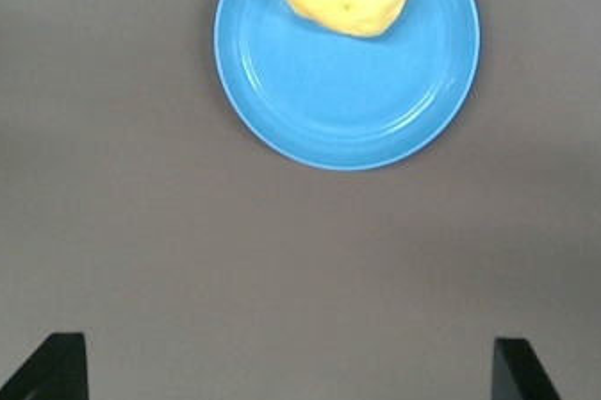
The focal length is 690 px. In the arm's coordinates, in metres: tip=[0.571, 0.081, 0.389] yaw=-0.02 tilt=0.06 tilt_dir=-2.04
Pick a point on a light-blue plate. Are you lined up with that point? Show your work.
Light-blue plate: pixel (343, 102)
Going straight down, the gripper lands at: (335, 95)
Gap right in the picture ≈ 0.006 m
Gap up in the picture ≈ -0.006 m
Picture right, in the arm's axes = (cos(yaw), sin(yaw)) = (cos(-0.02), sin(-0.02)) = (1.000, -0.020)
Picture up, in the arm's axes = (-sin(yaw), cos(yaw)) = (0.020, 1.000)
Move = gap right * picture right + gap up * picture up = 0.006 * (1.000, -0.020) + (-0.006) * (0.020, 1.000) = (0.006, -0.006) m
Target = tip + move = (0.571, 0.081) + (0.006, -0.006) = (0.577, 0.075) m
Distance to move = sqrt(0.006^2 + (-0.006)^2) = 0.008 m
Lined up (within 0.02 m)? 0.008 < 0.02, so yes
